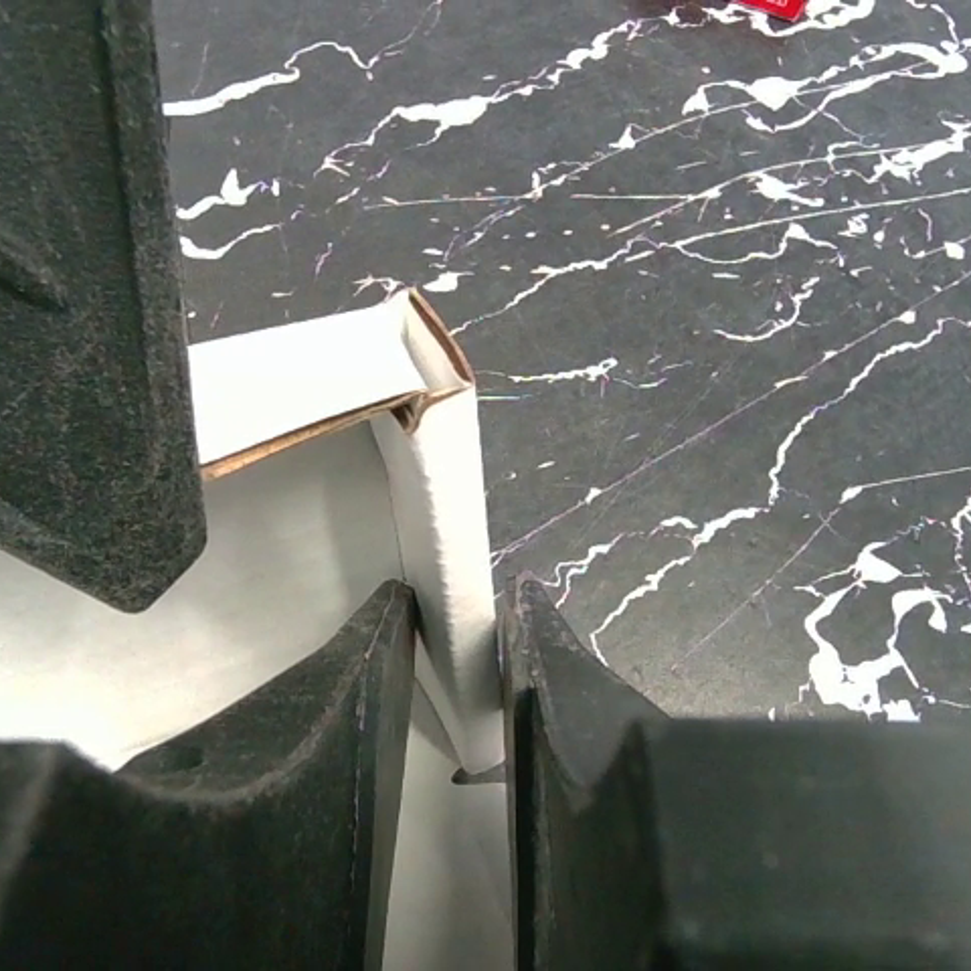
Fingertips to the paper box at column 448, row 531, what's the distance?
3 centimetres.
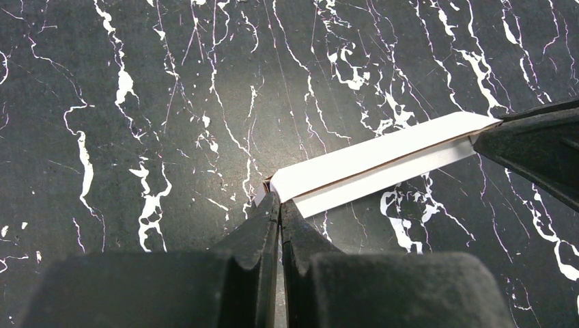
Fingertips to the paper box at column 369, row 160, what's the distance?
5 centimetres.
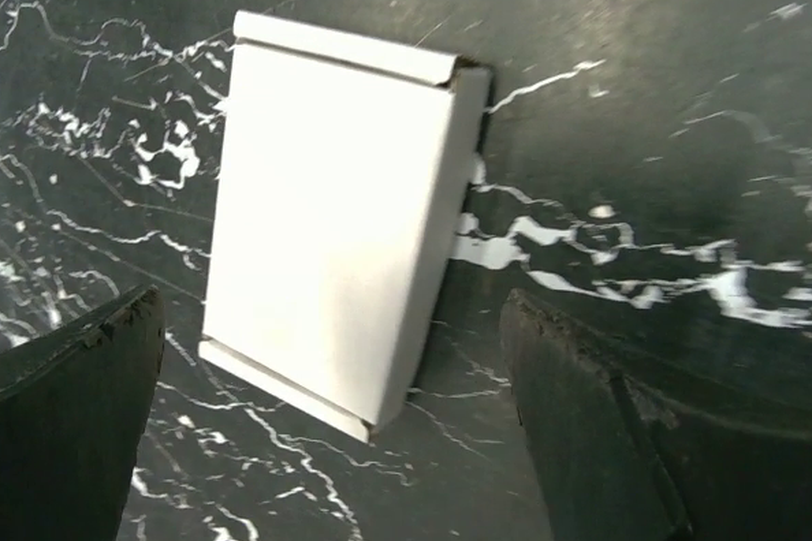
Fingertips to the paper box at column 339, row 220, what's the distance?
5 centimetres.
